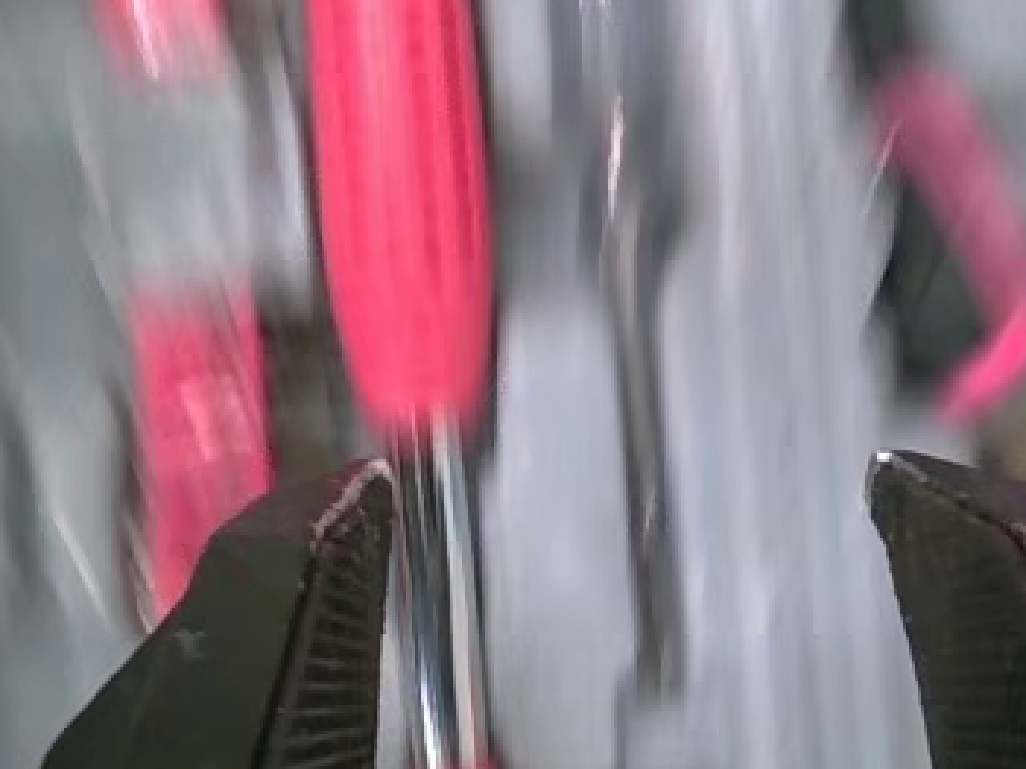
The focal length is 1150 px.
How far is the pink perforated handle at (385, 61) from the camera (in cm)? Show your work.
Actual size ≈ 2.2 cm
Edge pixels: (313, 67), (473, 55)
Size in the image = √((473 − 313)² + (67 − 55)²) = 160 px
Depth = focal length × actual size / size in the image = 1150 × 2.2 / 160 = 15.8 cm
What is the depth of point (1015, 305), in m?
0.17
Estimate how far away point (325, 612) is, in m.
0.08
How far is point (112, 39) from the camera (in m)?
0.17
